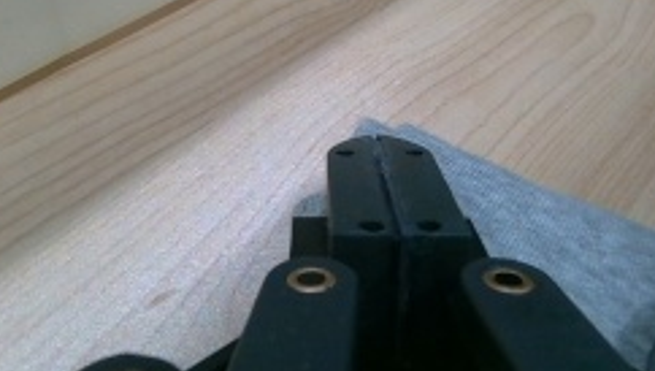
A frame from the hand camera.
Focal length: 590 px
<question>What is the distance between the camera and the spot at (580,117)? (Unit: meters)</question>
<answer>0.162 m</answer>
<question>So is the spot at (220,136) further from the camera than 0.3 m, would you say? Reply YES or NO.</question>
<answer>NO</answer>
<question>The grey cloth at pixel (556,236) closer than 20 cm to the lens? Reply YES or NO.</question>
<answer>YES</answer>
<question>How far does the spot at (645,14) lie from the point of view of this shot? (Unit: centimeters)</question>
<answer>19.5 cm</answer>
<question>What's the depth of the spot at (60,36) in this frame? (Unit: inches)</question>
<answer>5.6 in</answer>
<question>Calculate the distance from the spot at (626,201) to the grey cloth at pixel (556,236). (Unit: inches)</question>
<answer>1.7 in</answer>
